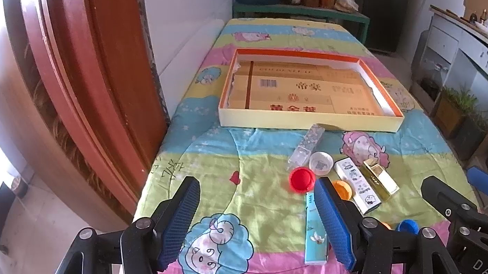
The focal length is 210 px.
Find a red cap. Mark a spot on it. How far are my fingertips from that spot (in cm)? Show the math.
Where the fingertips would meet: at (258, 179), depth ≈ 13.1 cm
Red cap: at (301, 178), depth ≈ 23.8 cm
Ahead = object depth - fingertip depth = 23.8 - 13.1 = 10.7 cm
Right of the fingertips ≈ 5.0 cm
Down from the fingertips ≈ 2.8 cm
Total distance = sqrt(ahead^2 + right^2 + down^2) = sqrt(10.7^2 + 5.0^2 + 2.8^2) = 12.1 cm
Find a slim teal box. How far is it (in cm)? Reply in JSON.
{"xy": [315, 239], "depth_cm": 18.3}
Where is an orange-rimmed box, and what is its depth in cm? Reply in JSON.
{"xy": [242, 116], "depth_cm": 30.0}
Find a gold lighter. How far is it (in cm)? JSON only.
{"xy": [375, 173], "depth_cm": 24.3}
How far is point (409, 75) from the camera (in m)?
1.69
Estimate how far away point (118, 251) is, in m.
0.06
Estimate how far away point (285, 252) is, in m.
0.18
